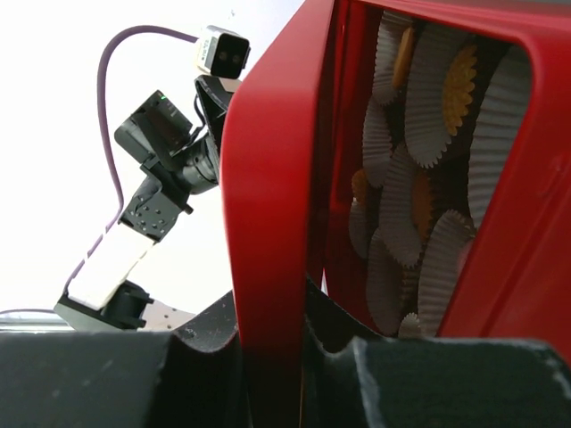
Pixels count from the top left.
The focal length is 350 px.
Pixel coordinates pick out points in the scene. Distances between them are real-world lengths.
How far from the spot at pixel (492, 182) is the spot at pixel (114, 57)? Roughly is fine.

approximately 74 centimeters

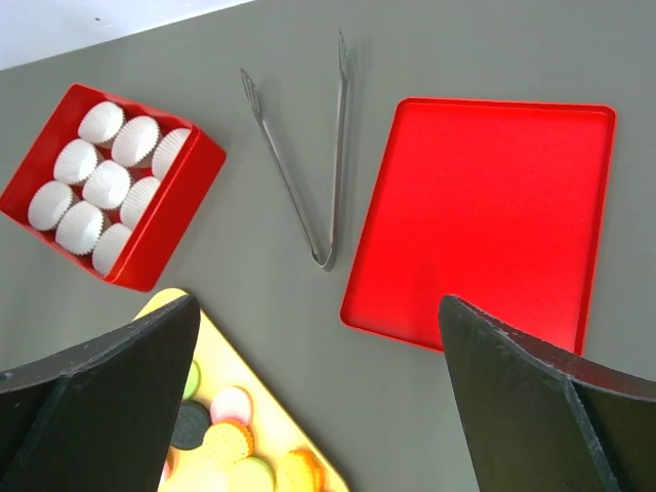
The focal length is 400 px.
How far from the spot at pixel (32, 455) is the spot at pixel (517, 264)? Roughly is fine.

approximately 36 centimeters

